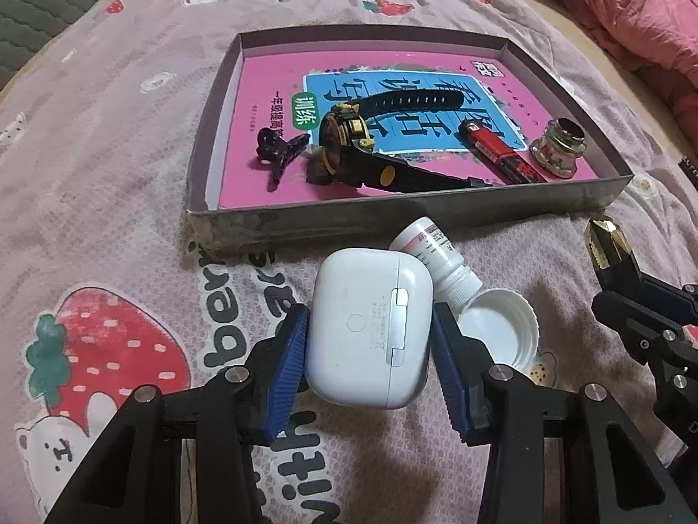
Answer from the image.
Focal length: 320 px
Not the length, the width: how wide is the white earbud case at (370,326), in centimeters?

Approximately 4.1 centimeters.

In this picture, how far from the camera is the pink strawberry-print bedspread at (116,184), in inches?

It's 6.7 inches away.

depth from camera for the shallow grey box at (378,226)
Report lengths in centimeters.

Maybe 16.6 centimeters.

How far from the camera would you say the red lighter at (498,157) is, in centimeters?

That's 20.6 centimeters.

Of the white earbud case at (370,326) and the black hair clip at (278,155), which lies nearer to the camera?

The white earbud case is nearer.

